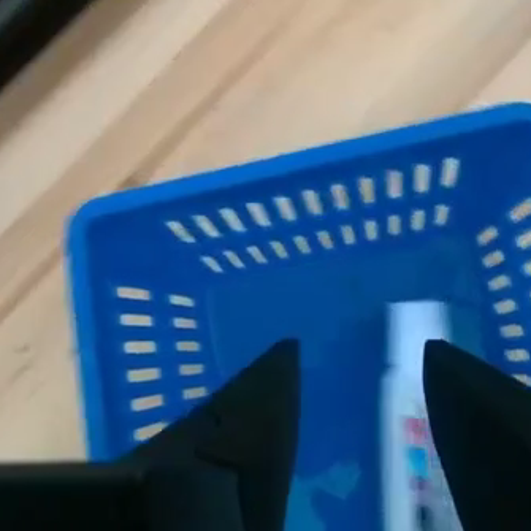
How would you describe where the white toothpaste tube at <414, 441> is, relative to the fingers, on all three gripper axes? Right 0.016 m; down 0.033 m; forward 0.018 m.
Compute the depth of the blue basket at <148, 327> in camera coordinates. About 0.134 m.
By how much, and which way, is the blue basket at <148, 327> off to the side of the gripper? Left 0.055 m.
